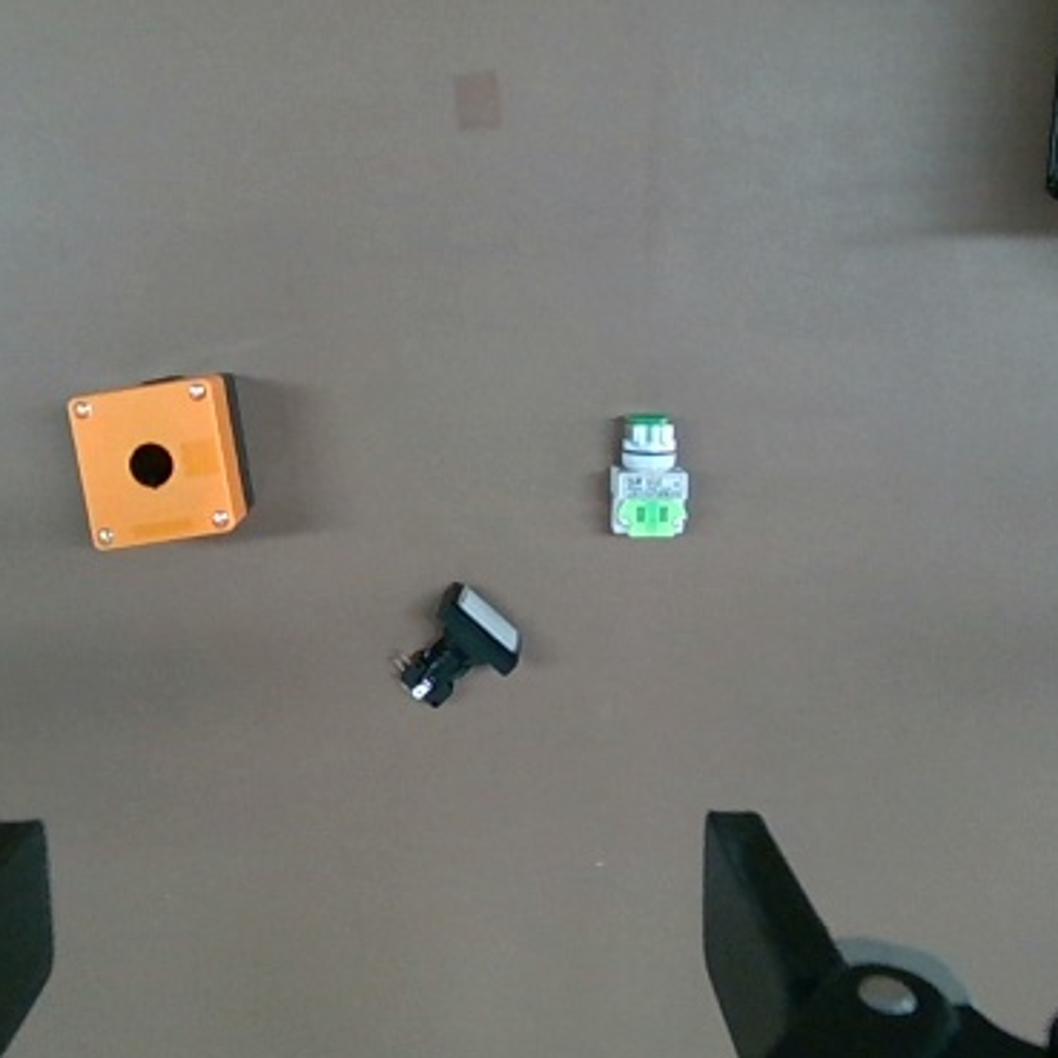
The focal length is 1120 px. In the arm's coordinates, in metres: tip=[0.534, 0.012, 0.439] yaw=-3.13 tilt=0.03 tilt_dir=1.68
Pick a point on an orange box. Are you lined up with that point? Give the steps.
Orange box: at (161, 454)
Going straight down, the gripper lands at: (433, 441)
Error right in the picture ≈ -0.134 m
Error up in the picture ≈ 0.003 m
Picture right, in the arm's axes = (cos(yaw), sin(yaw)) = (cos(-3.13), sin(-3.13)) = (-1.000, -0.012)
Picture up, in the arm's axes = (-sin(yaw), cos(yaw)) = (0.012, -1.000)
Move = error right × picture right + error up × picture up = -0.134 × (-1.000, -0.012) + 0.003 × (0.012, -1.000) = (0.134, -0.001) m
Target = tip + move = (0.534, 0.012) + (0.134, -0.001) = (0.668, 0.011) m
Length of the move = √(0.134² + (-0.001)²) = 0.134 m
Lined up (within 0.02 m)? 0.134 ≥ 0.02, so no
